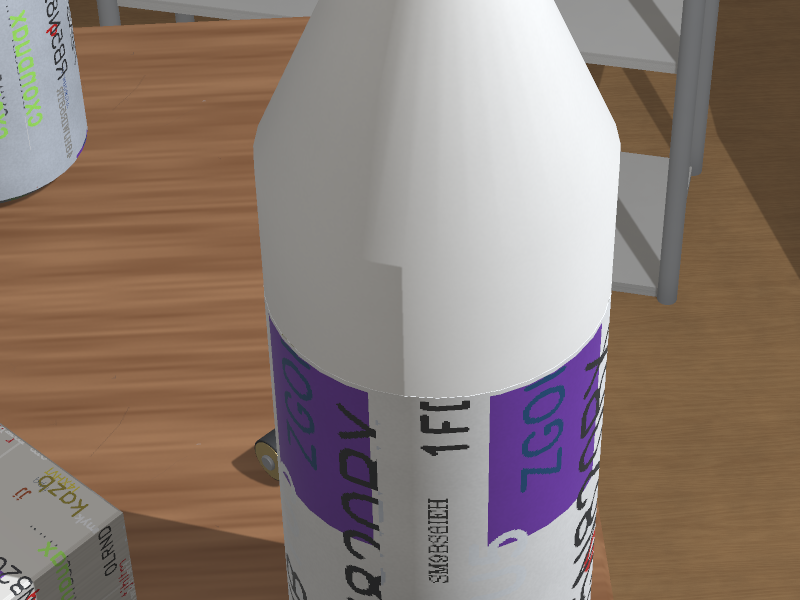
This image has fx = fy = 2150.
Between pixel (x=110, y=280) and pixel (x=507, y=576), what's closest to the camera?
pixel (x=507, y=576)
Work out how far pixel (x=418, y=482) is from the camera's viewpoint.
approximately 45.9 centimetres
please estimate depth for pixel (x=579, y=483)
approximately 48.4 centimetres
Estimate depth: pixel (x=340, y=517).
approximately 47.7 centimetres
